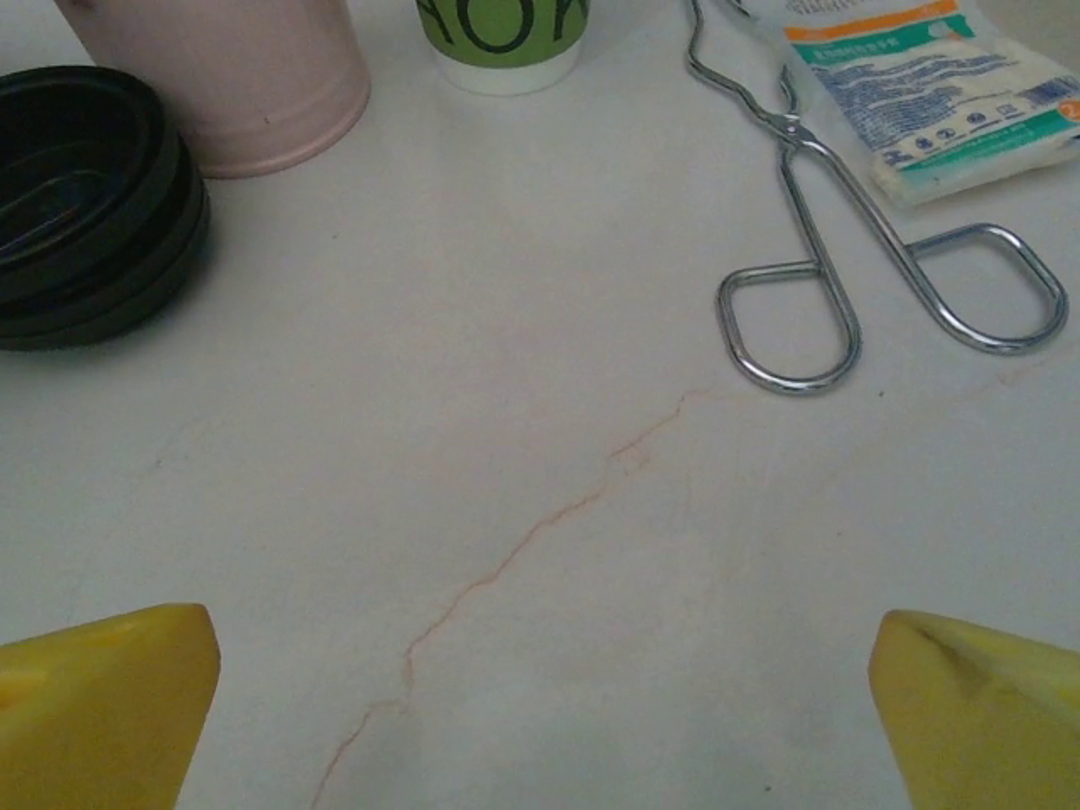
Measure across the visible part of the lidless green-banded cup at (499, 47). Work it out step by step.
Actual size ≈ 5.6 cm
Edges: (434, 47), (579, 47)
Apparent size = 579 - 434 = 145 px
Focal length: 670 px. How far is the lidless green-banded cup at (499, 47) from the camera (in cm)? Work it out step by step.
Distance from the camera = focal length · actual size / apparent size = 670 · 5.6 / 145 = 25.9 cm
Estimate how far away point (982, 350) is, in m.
0.198
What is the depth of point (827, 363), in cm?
19.8
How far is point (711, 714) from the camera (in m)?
0.152
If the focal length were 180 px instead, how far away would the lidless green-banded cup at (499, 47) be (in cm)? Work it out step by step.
Distance from the camera = focal length · actual size / apparent size = 180 · 5.6 / 145 = 7.0 cm
